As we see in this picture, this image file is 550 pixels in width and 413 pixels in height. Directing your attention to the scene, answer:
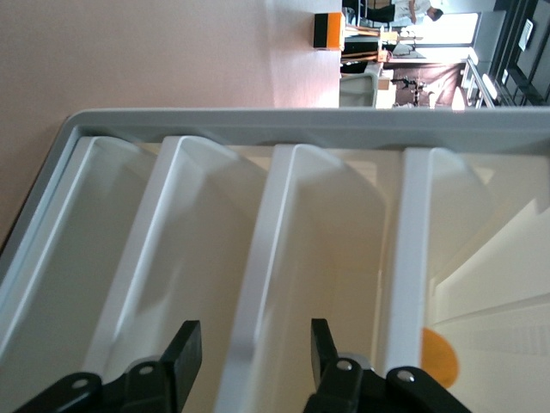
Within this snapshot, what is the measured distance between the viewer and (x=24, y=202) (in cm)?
20.3

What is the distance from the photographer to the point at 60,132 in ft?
0.708

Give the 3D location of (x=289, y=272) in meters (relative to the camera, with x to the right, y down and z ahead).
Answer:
(0.006, 0.034, 0.184)

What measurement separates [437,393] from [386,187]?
12.3 centimetres

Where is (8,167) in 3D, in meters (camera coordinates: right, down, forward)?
(-0.155, -0.025, 0.190)

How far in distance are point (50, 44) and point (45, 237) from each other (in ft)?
0.391

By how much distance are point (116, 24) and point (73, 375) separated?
0.247m

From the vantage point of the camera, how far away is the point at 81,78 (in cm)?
22.8

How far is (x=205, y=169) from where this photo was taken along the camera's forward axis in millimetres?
209

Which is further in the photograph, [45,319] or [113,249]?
[113,249]

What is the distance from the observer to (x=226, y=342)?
195mm

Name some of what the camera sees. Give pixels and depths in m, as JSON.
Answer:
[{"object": "closed drawer", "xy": [283, 258], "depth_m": 0.173}]

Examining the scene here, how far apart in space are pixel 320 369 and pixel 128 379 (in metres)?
0.066

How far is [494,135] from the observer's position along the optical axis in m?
0.154

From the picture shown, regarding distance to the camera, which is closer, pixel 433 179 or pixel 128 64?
pixel 433 179

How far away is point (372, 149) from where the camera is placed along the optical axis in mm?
179

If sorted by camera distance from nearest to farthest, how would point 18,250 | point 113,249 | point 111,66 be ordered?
point 18,250, point 113,249, point 111,66

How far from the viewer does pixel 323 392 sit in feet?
0.310
